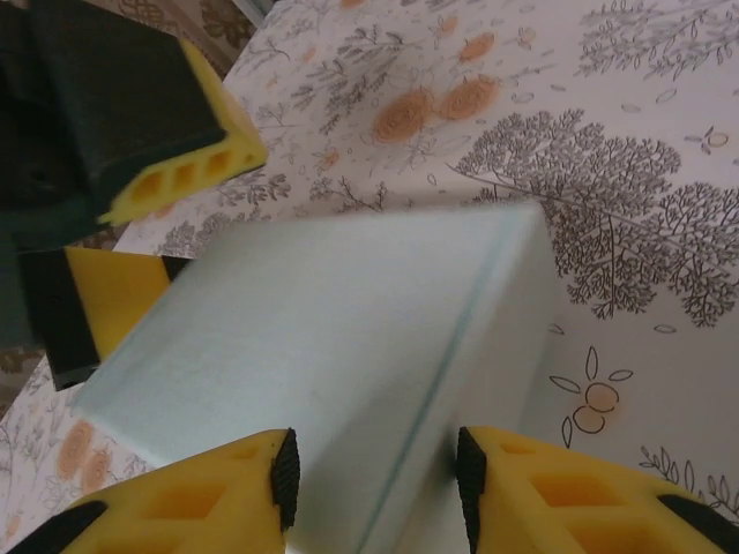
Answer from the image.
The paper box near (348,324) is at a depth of 0.126 m.
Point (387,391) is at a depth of 0.107 m.
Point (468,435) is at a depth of 0.086 m.
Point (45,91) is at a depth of 0.105 m.
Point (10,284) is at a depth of 0.110 m.
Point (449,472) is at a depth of 0.103 m.
